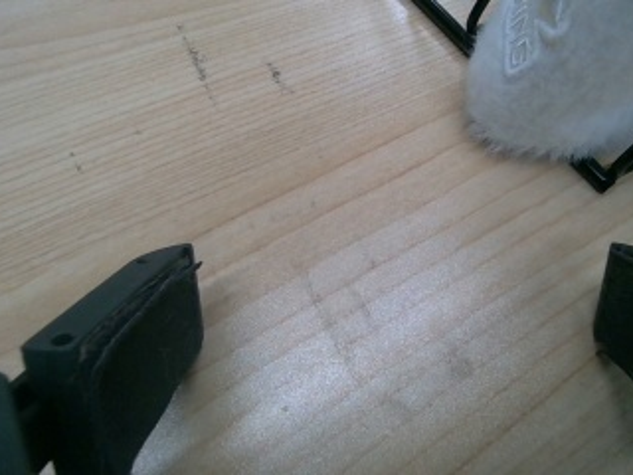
Q1. How far is the spot at column 503, row 234 from where the picture was taken (mm)? Roughly is fine. Number only.
A1. 108

Q2. How much distance separates the camera from the spot at column 260, row 46 (mm)? Roughly is fine. Number only.
A2. 147

Q3. What depth would a depth sensor at the camera report for the spot at column 513, row 84 (mm)? Roughly is fine. Number only.
A3. 100

Q4. whats closer to the camera the spot at column 283, row 66 or the spot at column 499, row 285
A4. spot at column 499, row 285

Q5. Depth of the spot at column 64, row 238 from the viewer (mm)? Roughly is fine. Number only.
A5. 120

